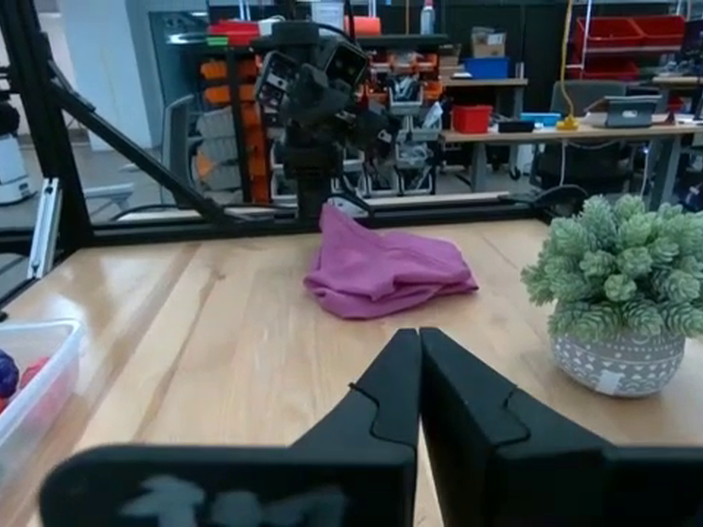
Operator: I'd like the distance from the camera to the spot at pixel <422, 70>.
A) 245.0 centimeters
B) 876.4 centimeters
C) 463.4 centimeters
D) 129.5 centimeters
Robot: A
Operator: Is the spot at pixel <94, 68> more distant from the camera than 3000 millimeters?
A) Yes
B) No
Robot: A
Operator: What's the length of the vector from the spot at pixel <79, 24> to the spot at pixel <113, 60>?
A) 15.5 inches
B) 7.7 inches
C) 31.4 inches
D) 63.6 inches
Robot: A
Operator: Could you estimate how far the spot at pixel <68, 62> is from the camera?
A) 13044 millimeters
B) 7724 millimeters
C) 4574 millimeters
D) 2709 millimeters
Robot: C
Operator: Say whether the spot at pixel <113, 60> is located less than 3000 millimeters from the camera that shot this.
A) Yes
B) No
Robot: B
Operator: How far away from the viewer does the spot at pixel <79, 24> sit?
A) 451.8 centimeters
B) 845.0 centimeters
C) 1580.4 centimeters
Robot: A
